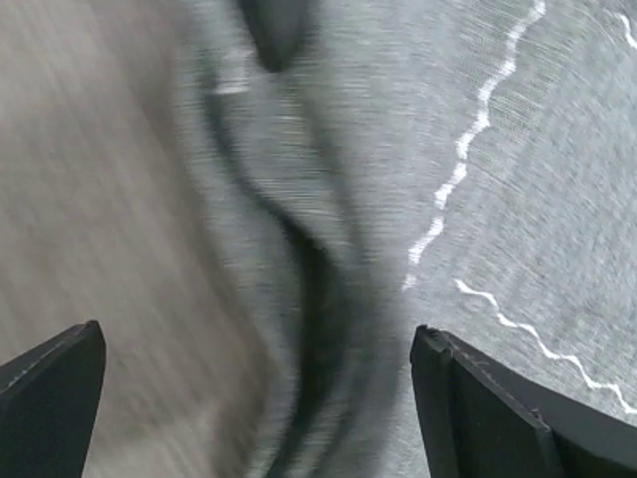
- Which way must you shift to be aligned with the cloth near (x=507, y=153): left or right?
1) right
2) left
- 1
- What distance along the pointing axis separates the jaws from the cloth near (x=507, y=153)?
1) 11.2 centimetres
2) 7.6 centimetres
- 1
